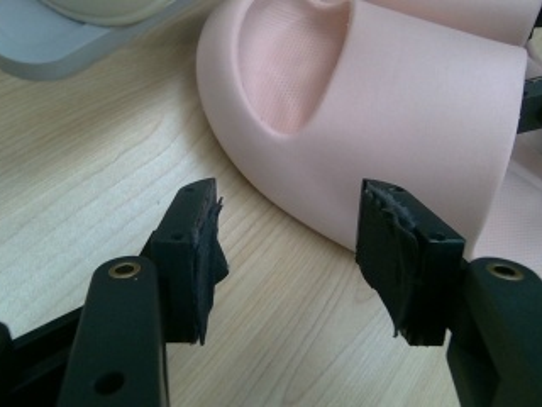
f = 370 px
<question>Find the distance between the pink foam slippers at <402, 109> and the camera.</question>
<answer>14.4 cm</answer>
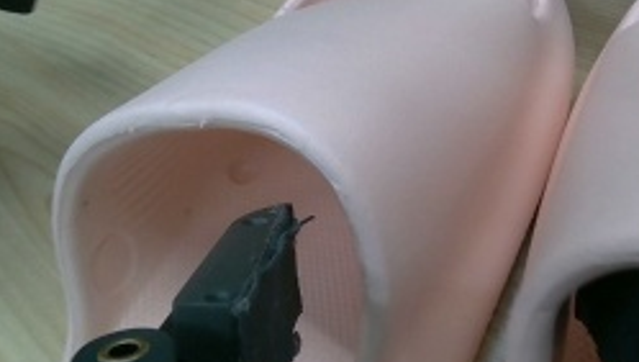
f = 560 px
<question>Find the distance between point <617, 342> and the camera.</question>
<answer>7.8 cm</answer>
